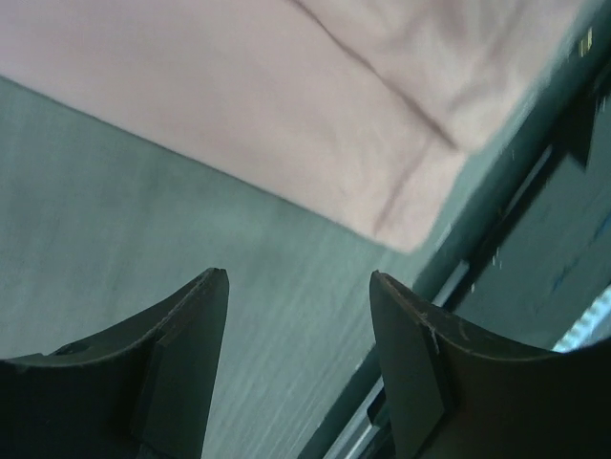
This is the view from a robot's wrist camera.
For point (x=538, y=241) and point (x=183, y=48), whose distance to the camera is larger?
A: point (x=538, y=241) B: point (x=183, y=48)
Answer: A
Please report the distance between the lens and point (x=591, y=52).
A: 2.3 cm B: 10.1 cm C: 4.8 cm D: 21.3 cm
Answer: D
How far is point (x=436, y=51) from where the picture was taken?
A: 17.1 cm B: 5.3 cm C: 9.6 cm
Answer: A
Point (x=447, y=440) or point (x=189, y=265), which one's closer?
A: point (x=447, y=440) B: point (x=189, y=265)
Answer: A
